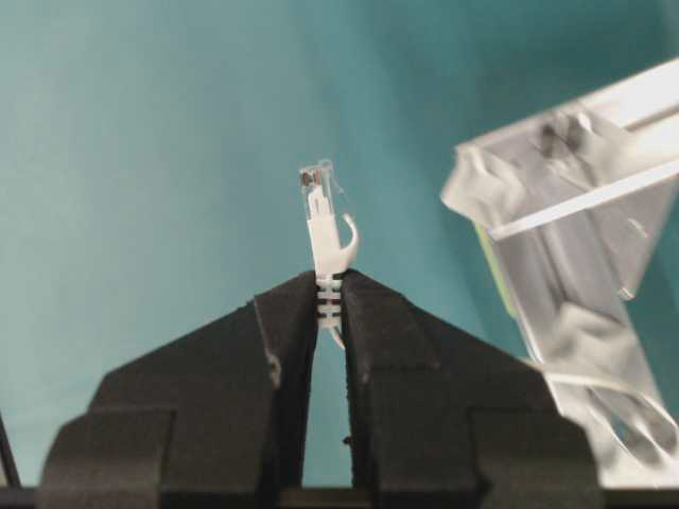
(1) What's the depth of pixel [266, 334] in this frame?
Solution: 0.103 meters.
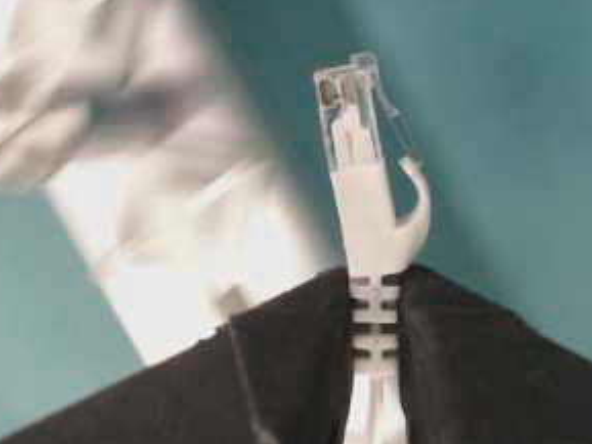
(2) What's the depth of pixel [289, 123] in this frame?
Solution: 0.228 meters.
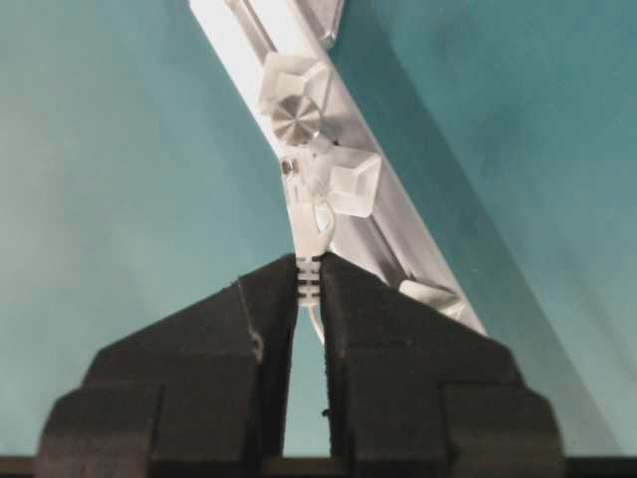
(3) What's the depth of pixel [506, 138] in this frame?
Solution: 0.224 meters.
